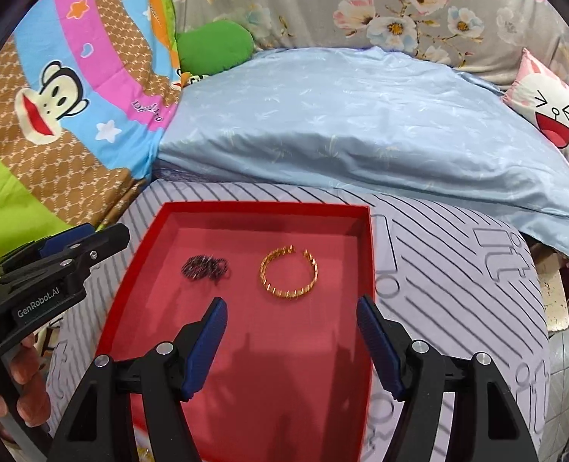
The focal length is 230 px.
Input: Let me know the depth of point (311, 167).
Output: 378 millimeters
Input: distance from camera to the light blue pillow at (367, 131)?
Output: 331 millimeters
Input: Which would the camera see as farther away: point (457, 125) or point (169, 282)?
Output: Point (457, 125)
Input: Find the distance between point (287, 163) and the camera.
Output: 384 millimeters
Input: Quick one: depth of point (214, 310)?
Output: 99 millimeters
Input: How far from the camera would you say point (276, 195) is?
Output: 309 millimeters
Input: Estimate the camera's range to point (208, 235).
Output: 279 millimeters
